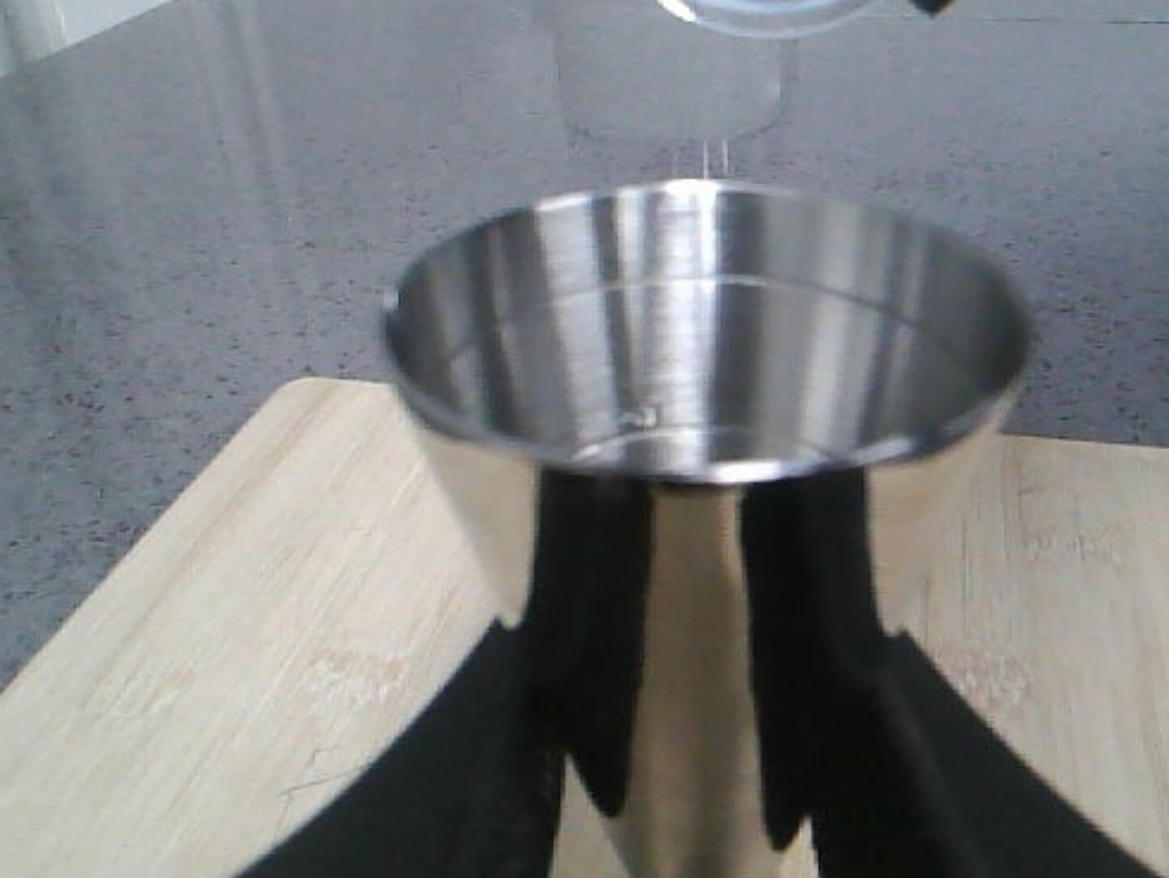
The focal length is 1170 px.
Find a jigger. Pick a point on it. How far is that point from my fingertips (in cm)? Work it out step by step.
Where the fingertips would meet: pixel (693, 675), depth ≈ 11.6 cm
Jigger: pixel (704, 402), depth ≈ 10.9 cm
Forward = object depth − fingertip depth = 10.9 − 11.6 = -0.7 cm
Right of the fingertips ≈ 0.1 cm
Down from the fingertips ≈ -2.7 cm
Straight-line distance = √(forward² + right² + down²) = √((-0.7)² + 0.1² + (-2.7)²) = 2.8 cm
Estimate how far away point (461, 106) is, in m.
0.582
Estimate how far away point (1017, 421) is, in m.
0.335
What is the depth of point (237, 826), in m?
0.204
